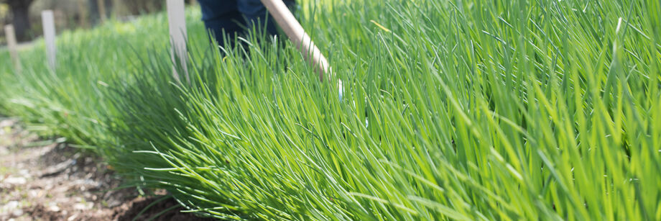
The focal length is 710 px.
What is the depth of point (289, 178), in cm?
161.7
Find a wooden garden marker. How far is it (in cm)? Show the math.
Position in the image: (49, 36)
Edge pixels: (47, 10), (52, 69)
Apparent span = √((52 − 47)² + (69 − 10)²) = 59 px
Physical span ≈ 28.0 cm
Depth = focal length × physical span / apparent span = 710 × 28.0 / 59 = 336.9 cm
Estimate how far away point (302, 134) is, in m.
1.643
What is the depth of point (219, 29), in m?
2.251
